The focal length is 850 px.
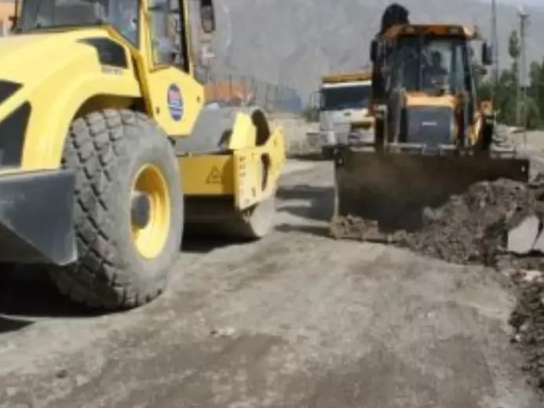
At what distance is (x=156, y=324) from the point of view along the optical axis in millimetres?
6395

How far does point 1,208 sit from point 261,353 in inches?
74.8

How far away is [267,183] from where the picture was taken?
9.85 metres

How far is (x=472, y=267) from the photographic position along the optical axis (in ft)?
28.4

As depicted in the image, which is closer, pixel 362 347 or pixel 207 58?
pixel 362 347

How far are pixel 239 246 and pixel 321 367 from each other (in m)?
4.33

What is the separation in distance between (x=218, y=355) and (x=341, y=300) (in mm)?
1742

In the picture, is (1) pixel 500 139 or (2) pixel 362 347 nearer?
(2) pixel 362 347

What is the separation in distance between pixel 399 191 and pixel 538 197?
1.93m

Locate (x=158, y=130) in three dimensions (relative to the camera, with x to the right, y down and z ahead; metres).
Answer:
(-0.94, -0.61, 7.14)

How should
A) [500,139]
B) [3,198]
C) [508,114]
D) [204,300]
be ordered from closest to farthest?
[3,198] < [204,300] < [500,139] < [508,114]

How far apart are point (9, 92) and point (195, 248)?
421 centimetres

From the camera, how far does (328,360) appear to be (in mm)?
5583

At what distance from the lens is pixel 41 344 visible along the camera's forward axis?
5929 millimetres

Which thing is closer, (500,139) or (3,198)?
(3,198)

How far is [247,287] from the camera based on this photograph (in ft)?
25.0

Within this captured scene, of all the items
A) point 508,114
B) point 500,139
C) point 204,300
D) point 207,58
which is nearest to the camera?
point 204,300

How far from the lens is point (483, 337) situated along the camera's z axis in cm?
612

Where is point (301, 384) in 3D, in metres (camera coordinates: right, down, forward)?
(0.18, 1.08, 5.15)

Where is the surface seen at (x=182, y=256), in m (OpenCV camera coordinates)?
(-0.93, 0.55, 8.96)

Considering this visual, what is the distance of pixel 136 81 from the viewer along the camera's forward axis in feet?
23.7

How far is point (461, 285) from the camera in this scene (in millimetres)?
7777

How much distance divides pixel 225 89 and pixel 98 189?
77.7 feet
